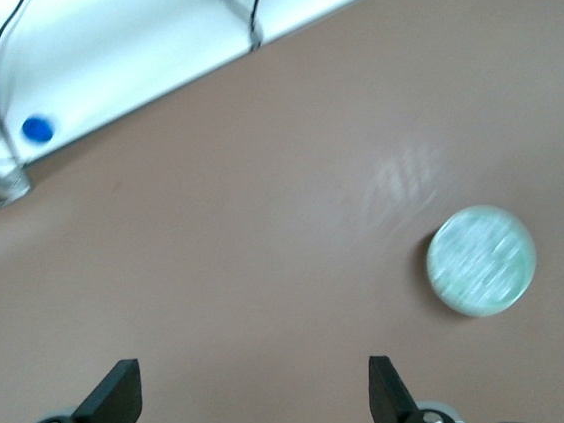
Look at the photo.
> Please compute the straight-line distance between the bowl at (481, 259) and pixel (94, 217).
The bowl at (481, 259) and pixel (94, 217) are 55.7 cm apart.
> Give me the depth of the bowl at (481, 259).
Relative to the camera, the bowl at (481, 259) sits at a depth of 52.3 cm.
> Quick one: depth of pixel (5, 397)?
The camera sees pixel (5, 397) at a depth of 53.1 cm.
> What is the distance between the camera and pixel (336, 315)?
Pixel (336, 315) lies at roughly 54.7 cm from the camera.
